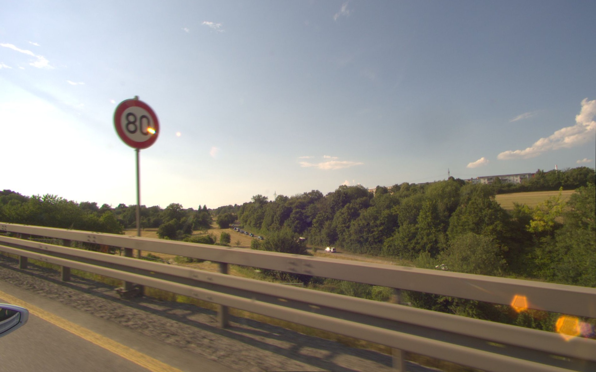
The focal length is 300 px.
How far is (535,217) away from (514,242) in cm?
782

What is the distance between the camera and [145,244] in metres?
4.28

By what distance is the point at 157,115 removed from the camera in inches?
197

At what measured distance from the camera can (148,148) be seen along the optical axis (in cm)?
508

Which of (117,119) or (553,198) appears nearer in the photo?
(117,119)

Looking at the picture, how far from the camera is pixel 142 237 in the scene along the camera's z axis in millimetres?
4513

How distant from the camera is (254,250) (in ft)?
205

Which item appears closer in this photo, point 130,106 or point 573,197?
point 130,106

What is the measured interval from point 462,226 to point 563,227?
22714 mm

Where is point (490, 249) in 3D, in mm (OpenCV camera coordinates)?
(20745, 5986, 32951)

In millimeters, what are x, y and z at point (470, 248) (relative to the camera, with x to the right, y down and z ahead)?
(20151, 6449, 35776)

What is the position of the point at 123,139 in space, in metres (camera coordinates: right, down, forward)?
(-2.62, -0.76, 4.55)

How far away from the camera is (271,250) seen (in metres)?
55.3

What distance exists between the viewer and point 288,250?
55.6m

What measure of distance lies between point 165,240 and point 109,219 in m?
75.2

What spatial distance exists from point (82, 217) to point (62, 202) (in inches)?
327

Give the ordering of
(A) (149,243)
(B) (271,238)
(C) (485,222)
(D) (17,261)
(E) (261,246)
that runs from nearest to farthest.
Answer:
1. (A) (149,243)
2. (D) (17,261)
3. (B) (271,238)
4. (E) (261,246)
5. (C) (485,222)

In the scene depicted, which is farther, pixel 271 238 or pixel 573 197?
pixel 573 197

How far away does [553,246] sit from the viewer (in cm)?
6559

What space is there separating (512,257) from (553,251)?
7968 millimetres

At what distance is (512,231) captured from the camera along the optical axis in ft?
252

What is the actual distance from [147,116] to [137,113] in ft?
0.59

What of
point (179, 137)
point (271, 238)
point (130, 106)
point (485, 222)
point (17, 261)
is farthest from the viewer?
point (485, 222)
